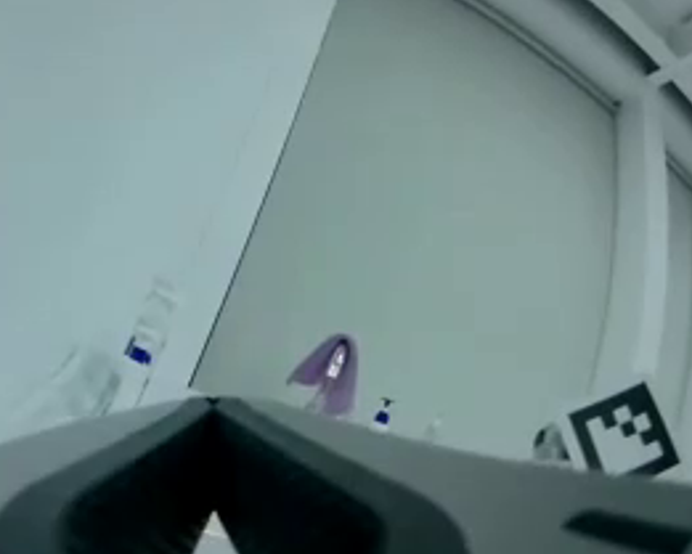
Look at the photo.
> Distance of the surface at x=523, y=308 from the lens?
approximately 1519 mm
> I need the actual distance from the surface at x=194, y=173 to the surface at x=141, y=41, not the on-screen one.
approximately 395 mm
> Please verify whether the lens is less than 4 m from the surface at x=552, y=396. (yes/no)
yes
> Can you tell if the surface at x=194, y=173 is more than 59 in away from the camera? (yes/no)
no
